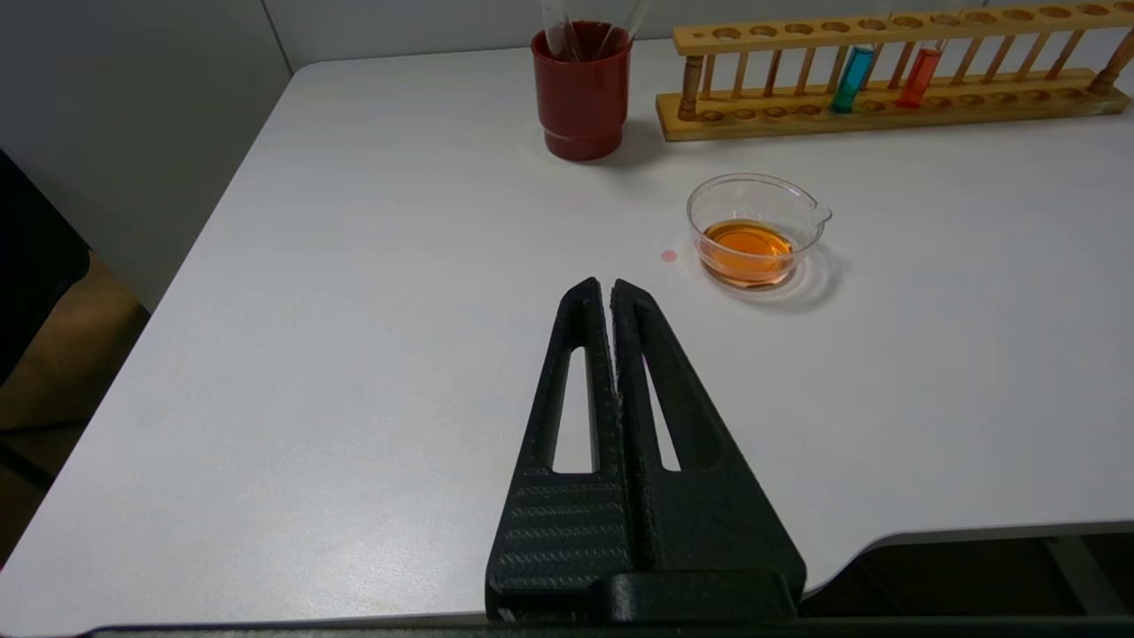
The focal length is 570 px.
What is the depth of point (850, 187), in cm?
45.2
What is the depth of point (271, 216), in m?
0.47
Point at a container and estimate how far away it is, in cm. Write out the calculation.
Location: (755, 183)
Edge pixels: (696, 189), (800, 261)
Span in the image = √((800 − 696)² + (261 − 189)²) = 126 px
Actual span ≈ 8.8 cm
Distance = focal length × actual span / span in the image = 570 × 8.8 / 126 = 39.8 cm
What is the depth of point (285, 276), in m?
0.42
